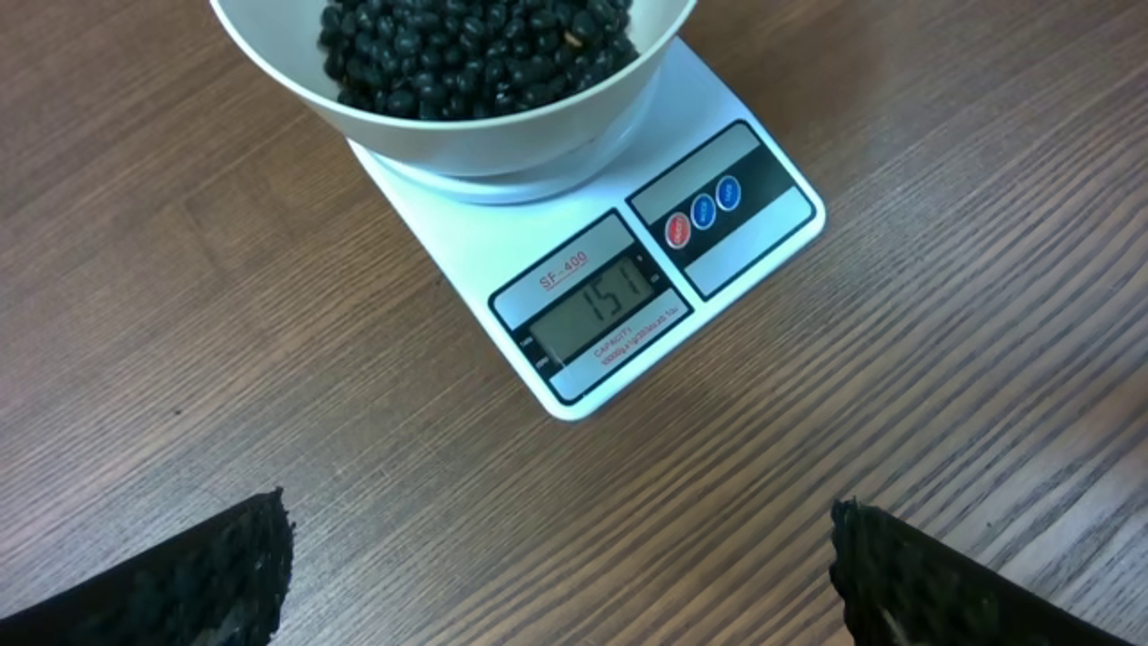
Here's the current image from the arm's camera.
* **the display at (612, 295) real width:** 0.021 meters
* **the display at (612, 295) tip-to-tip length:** 0.051 meters
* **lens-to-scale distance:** 0.244 meters
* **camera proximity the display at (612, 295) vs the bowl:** the bowl
